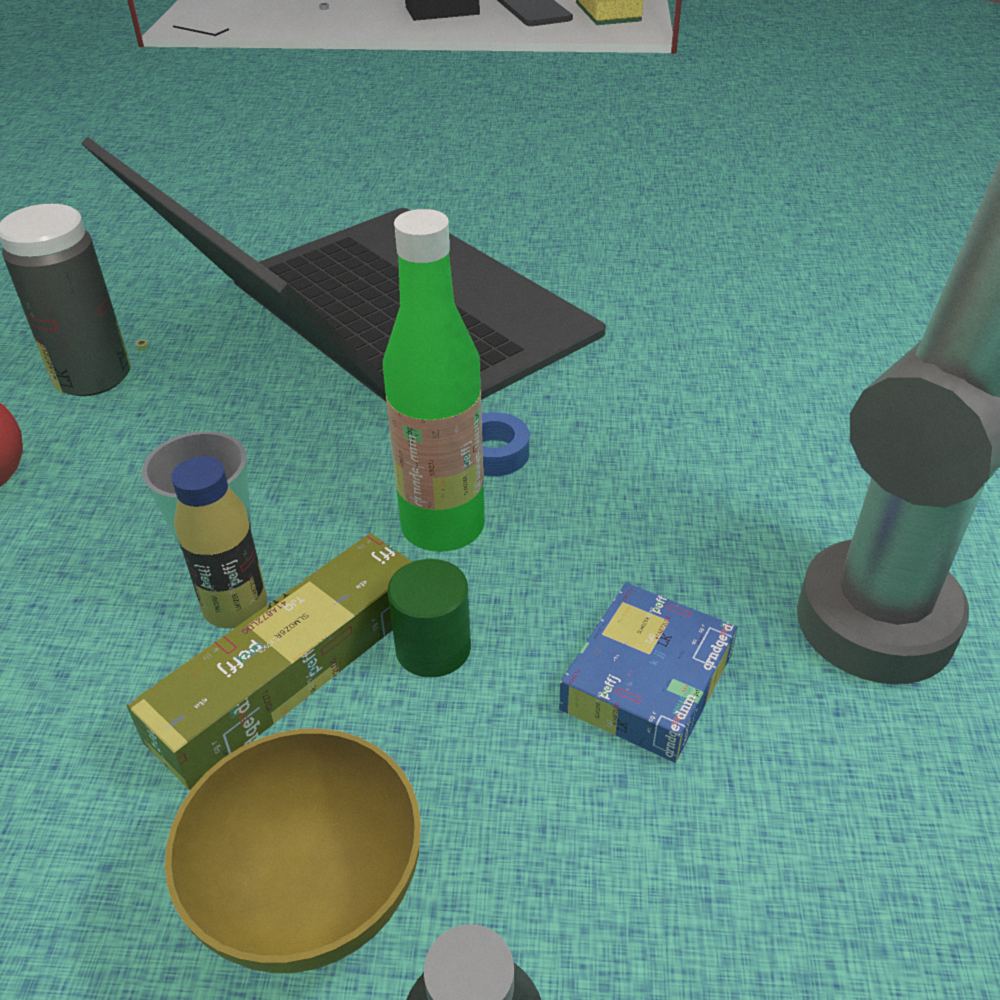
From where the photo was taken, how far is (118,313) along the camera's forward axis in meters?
0.927

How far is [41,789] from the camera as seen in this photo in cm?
56.2

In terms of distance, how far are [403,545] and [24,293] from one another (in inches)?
13.98

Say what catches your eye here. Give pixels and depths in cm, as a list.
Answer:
- bottle (433, 395): 60.5 cm

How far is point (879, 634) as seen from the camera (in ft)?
1.941

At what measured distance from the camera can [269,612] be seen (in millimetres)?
605

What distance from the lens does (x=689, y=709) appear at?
0.562 m

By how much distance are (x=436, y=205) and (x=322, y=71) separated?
1.436 ft

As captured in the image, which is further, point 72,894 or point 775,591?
point 775,591

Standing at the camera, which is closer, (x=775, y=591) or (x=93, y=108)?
(x=775, y=591)

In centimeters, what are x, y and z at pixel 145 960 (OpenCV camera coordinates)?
(-17.3, 22.5, 49.2)

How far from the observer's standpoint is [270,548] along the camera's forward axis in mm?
700

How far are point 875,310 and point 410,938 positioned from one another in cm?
68.7

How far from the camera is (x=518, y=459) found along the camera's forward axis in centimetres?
75.1

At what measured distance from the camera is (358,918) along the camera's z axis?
50.0 cm

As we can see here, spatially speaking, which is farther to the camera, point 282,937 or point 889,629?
point 889,629

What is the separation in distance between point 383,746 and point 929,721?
1.042 ft

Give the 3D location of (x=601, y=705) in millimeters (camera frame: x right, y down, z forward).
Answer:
(57, 116, 572)
